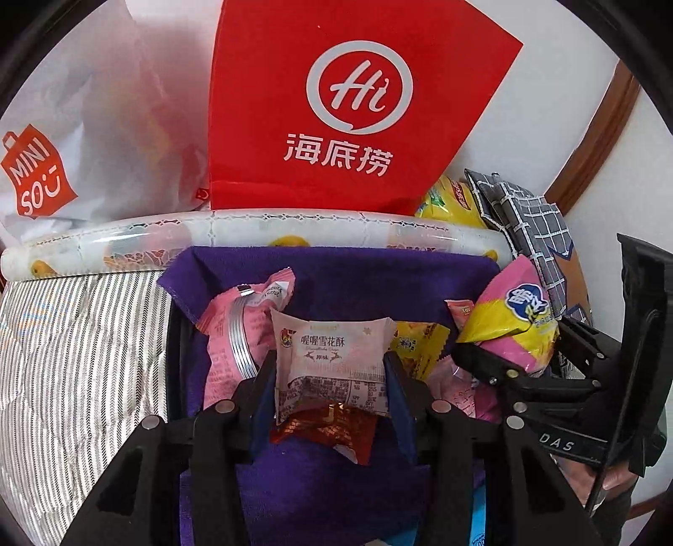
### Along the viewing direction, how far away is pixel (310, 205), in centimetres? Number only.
24.3

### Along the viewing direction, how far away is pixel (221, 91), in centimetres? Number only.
13.2

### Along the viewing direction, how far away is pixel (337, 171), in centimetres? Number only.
21.8

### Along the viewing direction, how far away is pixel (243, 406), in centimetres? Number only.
7.6

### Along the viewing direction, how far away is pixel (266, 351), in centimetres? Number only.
12.2

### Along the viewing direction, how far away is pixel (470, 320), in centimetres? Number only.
15.3

